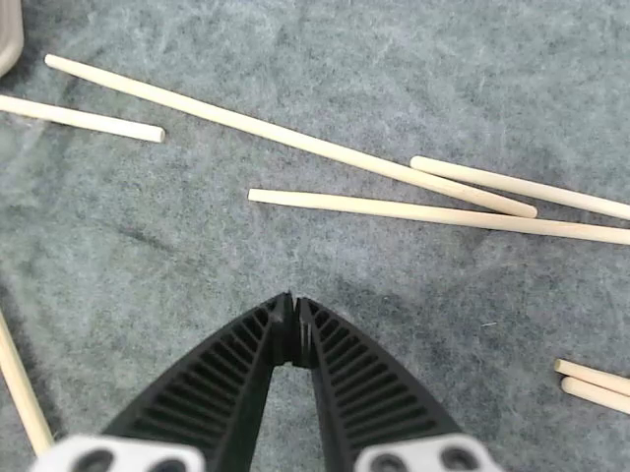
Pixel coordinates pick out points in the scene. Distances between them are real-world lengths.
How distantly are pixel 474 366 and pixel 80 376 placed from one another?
0.434 ft

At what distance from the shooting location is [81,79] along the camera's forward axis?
0.178 meters

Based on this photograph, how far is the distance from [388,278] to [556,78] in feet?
0.368

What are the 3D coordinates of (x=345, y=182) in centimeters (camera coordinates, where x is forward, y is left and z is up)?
(17.0, -1.3, 1.9)

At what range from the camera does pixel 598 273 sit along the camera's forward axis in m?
0.163

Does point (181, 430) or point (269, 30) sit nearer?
point (181, 430)

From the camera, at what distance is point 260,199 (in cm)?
16.6

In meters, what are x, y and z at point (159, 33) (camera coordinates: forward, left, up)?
(0.185, 0.062, 0.082)

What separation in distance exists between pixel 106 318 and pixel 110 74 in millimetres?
95

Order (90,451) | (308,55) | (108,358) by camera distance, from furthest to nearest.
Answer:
(308,55), (108,358), (90,451)

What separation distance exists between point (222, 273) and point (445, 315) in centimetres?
8.0

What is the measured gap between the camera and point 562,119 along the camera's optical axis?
0.591 feet

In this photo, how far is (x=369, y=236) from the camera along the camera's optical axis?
0.164 m

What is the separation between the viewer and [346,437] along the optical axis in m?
0.081

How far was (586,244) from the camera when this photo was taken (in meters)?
0.166

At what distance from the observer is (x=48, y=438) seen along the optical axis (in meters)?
0.141

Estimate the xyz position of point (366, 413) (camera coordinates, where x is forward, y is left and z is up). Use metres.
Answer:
(0.086, -0.011, -0.035)

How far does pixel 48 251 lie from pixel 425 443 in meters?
0.143

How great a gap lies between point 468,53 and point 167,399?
0.173m

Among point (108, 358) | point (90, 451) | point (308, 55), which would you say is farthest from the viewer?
point (308, 55)

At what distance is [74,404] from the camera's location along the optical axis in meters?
0.146

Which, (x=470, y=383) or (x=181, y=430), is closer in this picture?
(x=181, y=430)

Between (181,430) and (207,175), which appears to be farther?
(207,175)
